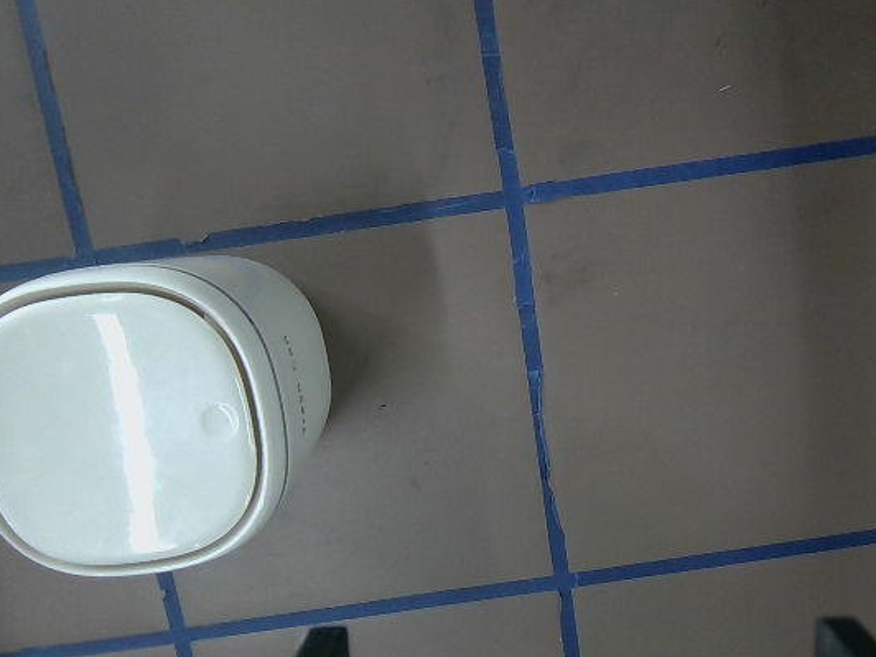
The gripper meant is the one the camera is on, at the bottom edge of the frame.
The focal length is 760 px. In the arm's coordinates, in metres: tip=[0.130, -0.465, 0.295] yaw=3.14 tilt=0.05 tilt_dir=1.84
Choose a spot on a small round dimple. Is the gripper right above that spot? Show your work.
Small round dimple: at (221, 417)
Spot straight below the gripper: (535, 388)
Gap right in the picture ≈ -0.132 m
Gap up in the picture ≈ 0.016 m (as if seen from straight overhead; perspective puts the point's pixel below the landing spot)
Picture right, in the arm's axes = (cos(yaw), sin(yaw)) = (cos(3.14), sin(3.14)) = (-1.000, 0.002)
Picture up, in the arm's axes = (-sin(yaw), cos(yaw)) = (-0.002, -1.000)
Move = gap right * picture right + gap up * picture up = -0.132 * (-1.000, 0.002) + 0.016 * (-0.002, -1.000) = (0.132, -0.016) m
Goal = tip + move = (0.130, -0.465) + (0.132, -0.016) = (0.262, -0.481) m
Length of the move = sqrt(0.132^2 + (-0.016)^2) = 0.133 m
Lined up (within 0.02 m)? 0.133 >= 0.02, so no
